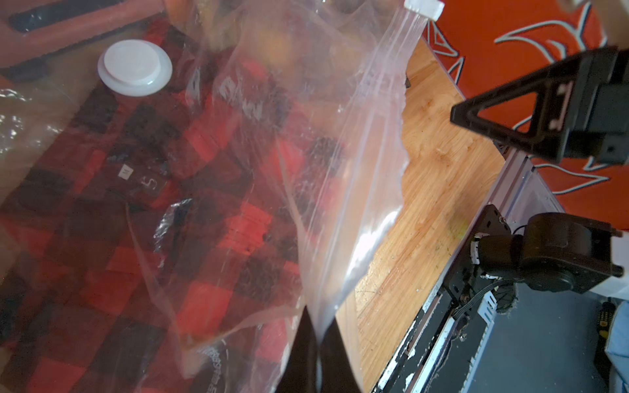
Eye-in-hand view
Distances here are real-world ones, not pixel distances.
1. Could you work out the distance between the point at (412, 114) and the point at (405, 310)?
12.3 in
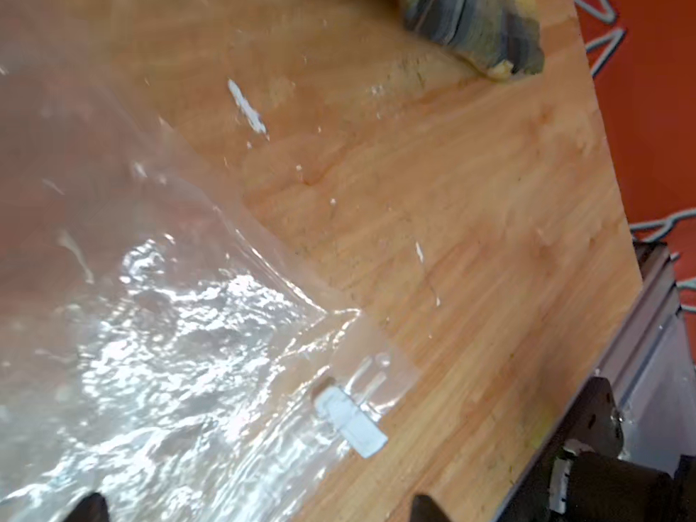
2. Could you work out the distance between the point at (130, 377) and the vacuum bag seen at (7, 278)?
2.3 in
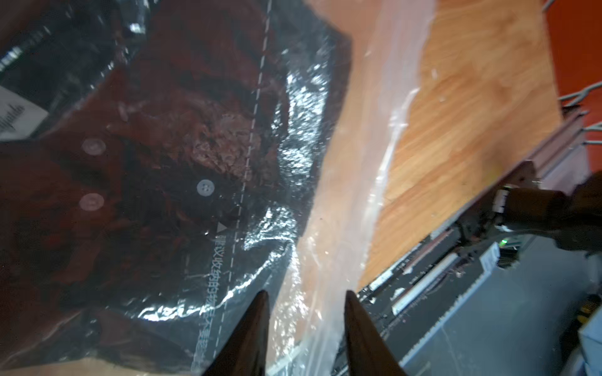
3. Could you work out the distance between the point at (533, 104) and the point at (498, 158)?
5.2 in
